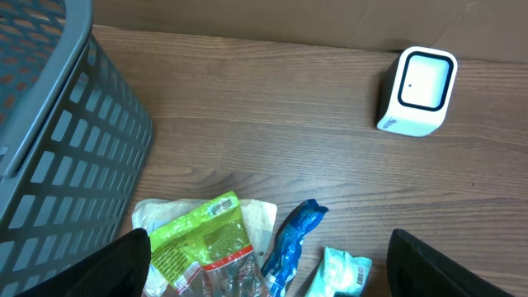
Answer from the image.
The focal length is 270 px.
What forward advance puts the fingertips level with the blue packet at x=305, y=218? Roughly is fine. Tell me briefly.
239 millimetres in the pointing direction.
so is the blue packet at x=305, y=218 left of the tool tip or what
No
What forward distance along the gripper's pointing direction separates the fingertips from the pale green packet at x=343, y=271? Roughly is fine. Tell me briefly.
Approximately 203 millimetres.
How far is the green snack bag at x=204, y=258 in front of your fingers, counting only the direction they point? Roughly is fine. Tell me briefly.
181 millimetres more.
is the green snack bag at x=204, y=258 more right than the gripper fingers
No
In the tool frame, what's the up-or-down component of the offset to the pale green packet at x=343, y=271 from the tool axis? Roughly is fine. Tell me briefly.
261 millimetres down in the tool frame.
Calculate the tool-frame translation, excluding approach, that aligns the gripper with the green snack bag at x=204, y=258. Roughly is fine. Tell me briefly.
You'd move 79 millimetres left and 211 millimetres down.
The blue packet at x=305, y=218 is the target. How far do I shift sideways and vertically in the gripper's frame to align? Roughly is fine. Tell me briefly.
Move 60 millimetres right and 192 millimetres down.
